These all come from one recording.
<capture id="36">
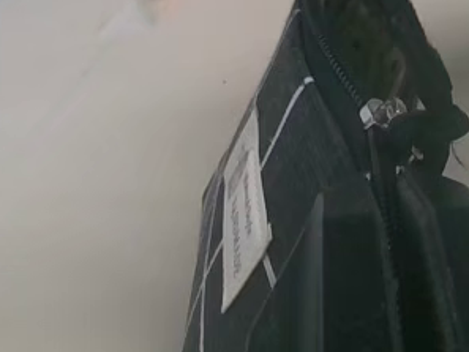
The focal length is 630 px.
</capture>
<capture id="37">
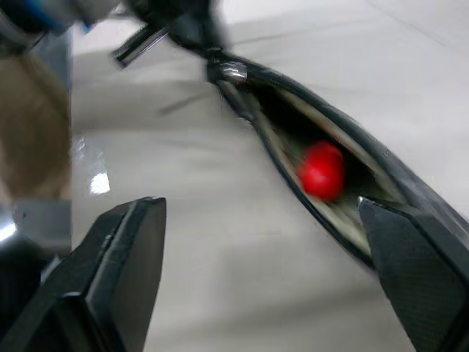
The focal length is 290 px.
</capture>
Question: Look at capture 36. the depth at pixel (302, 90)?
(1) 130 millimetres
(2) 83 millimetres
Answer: (1)

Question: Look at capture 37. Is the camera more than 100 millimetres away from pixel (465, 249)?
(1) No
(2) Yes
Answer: (1)

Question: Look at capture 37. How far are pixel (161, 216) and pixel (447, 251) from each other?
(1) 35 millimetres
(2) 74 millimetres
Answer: (2)

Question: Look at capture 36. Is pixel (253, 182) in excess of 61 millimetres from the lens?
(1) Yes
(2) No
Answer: (1)

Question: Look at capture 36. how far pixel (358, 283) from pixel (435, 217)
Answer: 14 millimetres

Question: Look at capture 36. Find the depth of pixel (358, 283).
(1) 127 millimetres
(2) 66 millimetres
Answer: (2)

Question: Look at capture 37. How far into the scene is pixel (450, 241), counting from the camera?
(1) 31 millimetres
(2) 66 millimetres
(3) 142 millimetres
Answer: (2)

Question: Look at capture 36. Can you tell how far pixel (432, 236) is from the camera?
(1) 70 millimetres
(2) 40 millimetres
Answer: (1)

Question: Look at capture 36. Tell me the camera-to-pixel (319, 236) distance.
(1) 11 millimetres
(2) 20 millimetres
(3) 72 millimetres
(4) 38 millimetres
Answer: (3)

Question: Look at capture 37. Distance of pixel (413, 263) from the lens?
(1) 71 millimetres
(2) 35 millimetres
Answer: (1)

